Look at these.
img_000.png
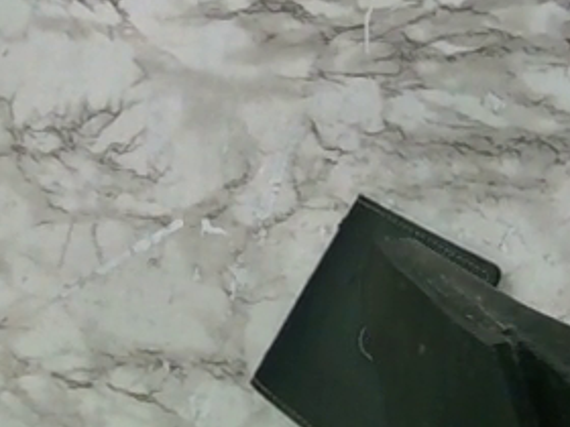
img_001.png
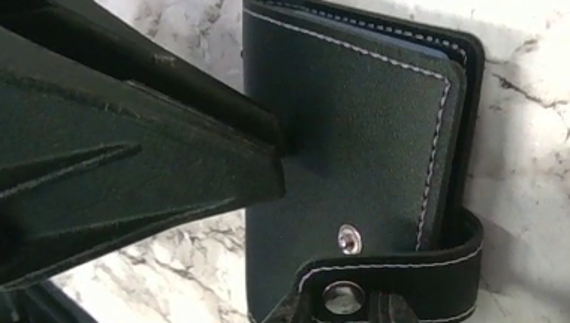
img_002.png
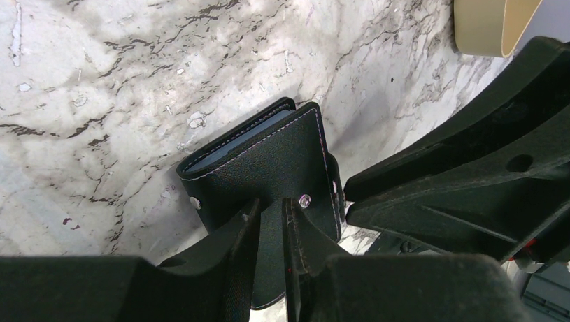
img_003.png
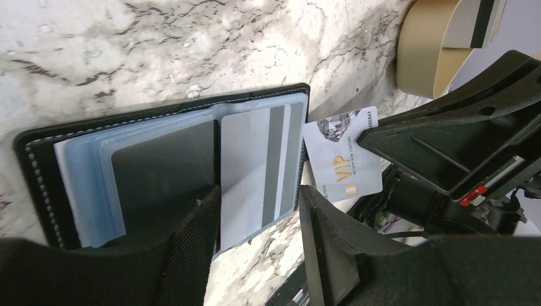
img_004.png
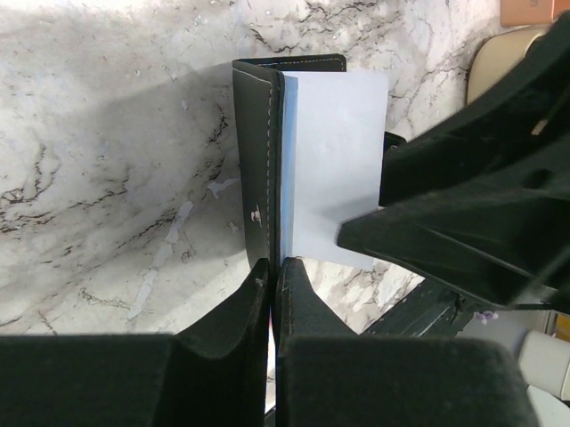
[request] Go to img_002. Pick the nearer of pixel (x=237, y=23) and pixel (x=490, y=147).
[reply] Pixel (x=237, y=23) is nearer the lens.
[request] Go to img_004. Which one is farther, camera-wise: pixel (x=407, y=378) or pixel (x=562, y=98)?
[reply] I'd go with pixel (x=562, y=98).
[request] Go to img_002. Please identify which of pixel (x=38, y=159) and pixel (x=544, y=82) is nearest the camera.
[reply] Pixel (x=38, y=159).
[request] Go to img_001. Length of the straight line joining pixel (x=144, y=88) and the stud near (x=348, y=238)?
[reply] Around 6.3 cm, point to point.
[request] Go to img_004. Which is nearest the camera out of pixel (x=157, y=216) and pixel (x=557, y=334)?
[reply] Pixel (x=157, y=216).
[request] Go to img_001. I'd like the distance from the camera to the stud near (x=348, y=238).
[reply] About 17.1 cm from the camera.
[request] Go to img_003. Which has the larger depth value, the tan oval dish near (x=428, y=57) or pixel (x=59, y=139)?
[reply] That would be the tan oval dish near (x=428, y=57).
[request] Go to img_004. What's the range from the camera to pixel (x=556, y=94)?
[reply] Around 15.6 cm.
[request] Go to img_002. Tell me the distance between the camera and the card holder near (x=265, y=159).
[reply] Roughly 14.5 cm from the viewpoint.
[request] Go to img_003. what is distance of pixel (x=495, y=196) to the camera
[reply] Looks like 19.6 cm.
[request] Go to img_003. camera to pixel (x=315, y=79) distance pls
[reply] Close to 20.0 cm.
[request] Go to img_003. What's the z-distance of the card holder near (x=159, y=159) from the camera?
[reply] Looks like 12.4 cm.
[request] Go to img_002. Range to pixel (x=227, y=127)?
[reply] Somewhere near 14.4 cm.
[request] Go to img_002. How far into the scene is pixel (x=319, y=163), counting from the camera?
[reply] Roughly 17.0 cm.
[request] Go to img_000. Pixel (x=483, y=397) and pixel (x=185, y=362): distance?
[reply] Roughly 37.0 cm.
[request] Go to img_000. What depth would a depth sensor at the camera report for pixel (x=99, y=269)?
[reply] It's 50.3 cm away.
